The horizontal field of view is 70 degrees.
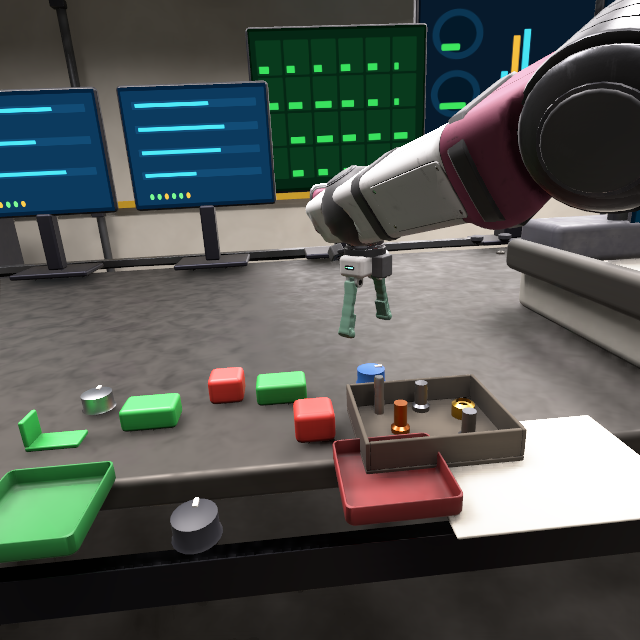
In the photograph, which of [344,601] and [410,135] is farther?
[410,135]

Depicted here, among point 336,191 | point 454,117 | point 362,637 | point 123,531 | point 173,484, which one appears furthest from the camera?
point 123,531

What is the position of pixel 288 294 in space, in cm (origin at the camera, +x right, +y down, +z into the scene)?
(-10.7, -8.7, 155.7)

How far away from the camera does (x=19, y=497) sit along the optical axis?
601mm

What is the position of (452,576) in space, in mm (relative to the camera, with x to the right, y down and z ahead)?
(387, 750, 1338)

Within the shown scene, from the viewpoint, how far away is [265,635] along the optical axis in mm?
1194

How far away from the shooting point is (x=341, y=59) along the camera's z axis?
6.028 ft

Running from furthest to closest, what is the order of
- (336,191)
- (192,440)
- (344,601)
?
(344,601) → (192,440) → (336,191)

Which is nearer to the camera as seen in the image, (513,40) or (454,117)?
(454,117)

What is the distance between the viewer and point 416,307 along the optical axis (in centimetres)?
134.5

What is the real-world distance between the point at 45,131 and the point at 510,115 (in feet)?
6.515

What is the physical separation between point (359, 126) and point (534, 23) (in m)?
0.842

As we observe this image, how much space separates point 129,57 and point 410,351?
321.1 centimetres

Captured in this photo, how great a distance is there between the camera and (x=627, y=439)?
26.97 inches

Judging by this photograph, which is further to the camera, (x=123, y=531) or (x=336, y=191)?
(x=123, y=531)

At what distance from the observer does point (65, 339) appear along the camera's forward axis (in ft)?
3.992

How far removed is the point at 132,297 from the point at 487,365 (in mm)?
1227

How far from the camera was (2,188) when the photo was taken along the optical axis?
1.806 m

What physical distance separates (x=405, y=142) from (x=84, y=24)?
255.1 cm

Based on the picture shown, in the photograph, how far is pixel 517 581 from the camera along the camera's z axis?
1.312m

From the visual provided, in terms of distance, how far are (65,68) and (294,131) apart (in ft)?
7.392

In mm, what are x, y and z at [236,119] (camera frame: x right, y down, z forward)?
(-330, -791, 1806)

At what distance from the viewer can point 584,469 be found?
0.607 metres
